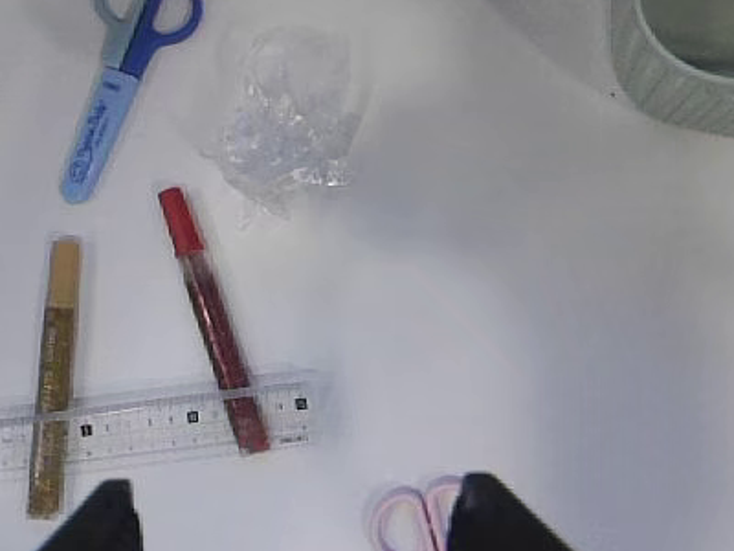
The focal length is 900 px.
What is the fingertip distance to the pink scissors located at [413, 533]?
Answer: 29.2 cm
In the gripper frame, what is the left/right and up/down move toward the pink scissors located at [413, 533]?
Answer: right: 5.9 cm; down: 18.1 cm
